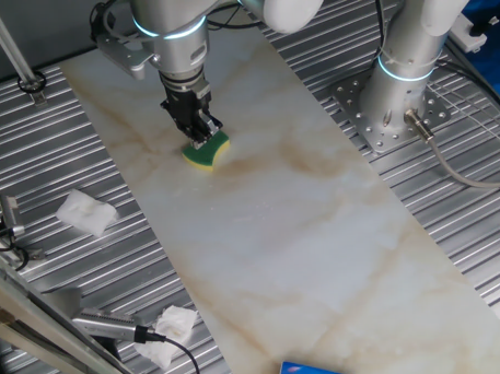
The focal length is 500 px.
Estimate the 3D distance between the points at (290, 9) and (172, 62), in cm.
20.0
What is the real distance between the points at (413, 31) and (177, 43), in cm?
49.3
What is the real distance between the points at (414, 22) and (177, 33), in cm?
49.0
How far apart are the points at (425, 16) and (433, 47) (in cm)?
9.8
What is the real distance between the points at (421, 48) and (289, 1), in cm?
47.4
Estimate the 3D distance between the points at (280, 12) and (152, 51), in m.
0.205
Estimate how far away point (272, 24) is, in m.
0.640
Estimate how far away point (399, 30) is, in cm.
99.1
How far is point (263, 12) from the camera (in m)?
0.633
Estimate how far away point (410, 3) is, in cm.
92.8
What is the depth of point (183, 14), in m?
0.657
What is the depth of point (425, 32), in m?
0.959
